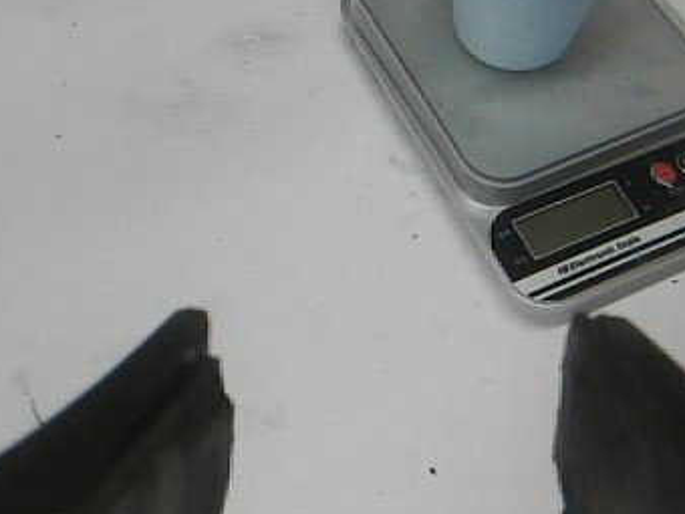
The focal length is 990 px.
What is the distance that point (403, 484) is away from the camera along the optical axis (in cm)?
39.1

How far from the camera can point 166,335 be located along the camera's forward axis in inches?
4.53

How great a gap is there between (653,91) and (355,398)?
194 mm

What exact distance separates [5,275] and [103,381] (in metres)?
0.351

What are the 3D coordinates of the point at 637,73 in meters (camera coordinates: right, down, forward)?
(0.137, -0.085, 0.448)

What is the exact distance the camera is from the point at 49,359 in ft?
1.361

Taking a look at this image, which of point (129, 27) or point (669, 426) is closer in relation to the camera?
point (669, 426)

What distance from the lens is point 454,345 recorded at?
41.9cm

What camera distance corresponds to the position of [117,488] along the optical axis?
0.284 feet

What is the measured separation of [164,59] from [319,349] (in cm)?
17.6

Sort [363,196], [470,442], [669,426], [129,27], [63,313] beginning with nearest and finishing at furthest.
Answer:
[669,426] < [470,442] < [63,313] < [363,196] < [129,27]

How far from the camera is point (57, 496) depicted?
8.1 centimetres

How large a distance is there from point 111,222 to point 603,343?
0.363 metres

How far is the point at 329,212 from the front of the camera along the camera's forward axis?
45.0cm

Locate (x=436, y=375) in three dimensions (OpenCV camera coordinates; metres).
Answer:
(0.039, 0.049, 0.412)

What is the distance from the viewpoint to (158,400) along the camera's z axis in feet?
0.325

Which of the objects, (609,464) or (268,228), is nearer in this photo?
(609,464)

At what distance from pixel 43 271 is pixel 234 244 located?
3.17 inches

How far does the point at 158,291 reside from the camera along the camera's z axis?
431 millimetres

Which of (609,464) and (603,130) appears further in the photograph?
(603,130)

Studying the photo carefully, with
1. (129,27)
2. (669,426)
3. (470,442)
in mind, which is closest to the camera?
(669,426)

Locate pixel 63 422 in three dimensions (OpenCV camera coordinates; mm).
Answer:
(-25, 15, 94)

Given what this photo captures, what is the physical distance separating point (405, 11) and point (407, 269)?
0.410 ft
